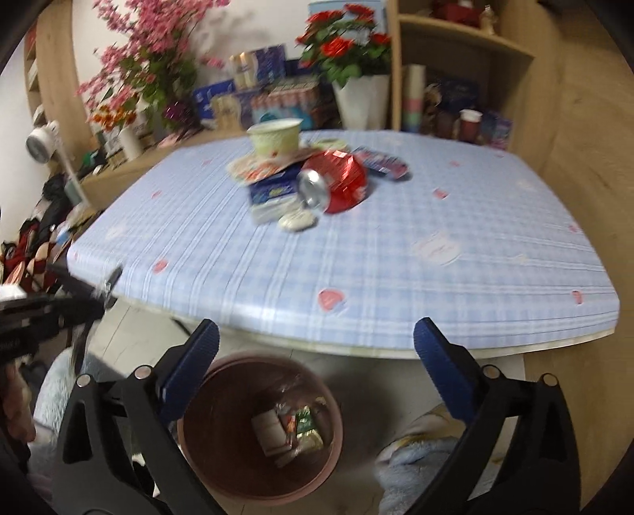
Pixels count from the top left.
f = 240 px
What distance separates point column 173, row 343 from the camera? 73.6 cm
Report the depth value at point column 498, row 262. 25.7 cm
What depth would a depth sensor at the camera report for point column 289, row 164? 37.2 cm
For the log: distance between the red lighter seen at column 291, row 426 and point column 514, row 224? 62.0 cm
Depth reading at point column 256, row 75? 72.1 cm
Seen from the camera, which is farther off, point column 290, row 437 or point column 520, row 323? point column 290, row 437
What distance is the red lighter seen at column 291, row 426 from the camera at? 47.0 cm
